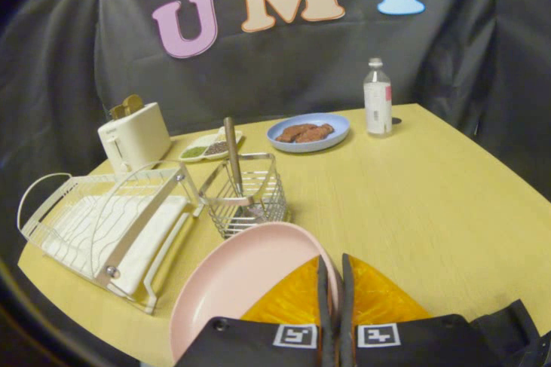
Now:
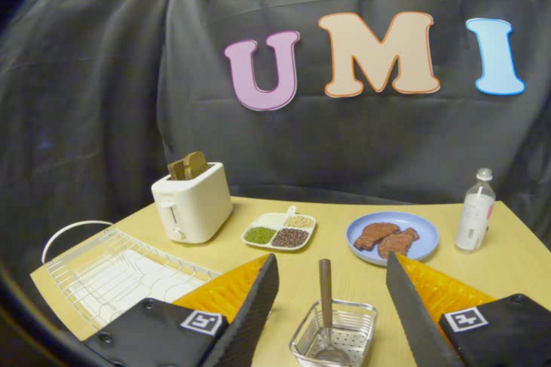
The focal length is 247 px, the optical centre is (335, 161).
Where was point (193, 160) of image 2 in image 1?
[131, 102]
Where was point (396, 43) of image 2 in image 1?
out of view
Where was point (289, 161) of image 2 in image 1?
[218, 96]
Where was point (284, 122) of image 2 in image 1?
[209, 63]
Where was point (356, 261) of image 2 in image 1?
[277, 154]
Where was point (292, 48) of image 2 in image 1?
[211, 0]
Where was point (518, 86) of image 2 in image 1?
[418, 6]
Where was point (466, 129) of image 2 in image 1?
[372, 46]
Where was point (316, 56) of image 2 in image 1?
[232, 3]
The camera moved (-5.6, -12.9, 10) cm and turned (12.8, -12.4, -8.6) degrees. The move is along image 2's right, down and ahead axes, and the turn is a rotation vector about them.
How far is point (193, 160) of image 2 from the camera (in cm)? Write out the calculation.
In image 1: (131, 102)
Lens distortion: too large to triangulate
Depth by eye ≈ 54.6 cm
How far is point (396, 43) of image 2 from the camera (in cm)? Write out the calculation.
In image 1: out of view, so can't triangulate
Depth by eye ≈ 65.5 cm
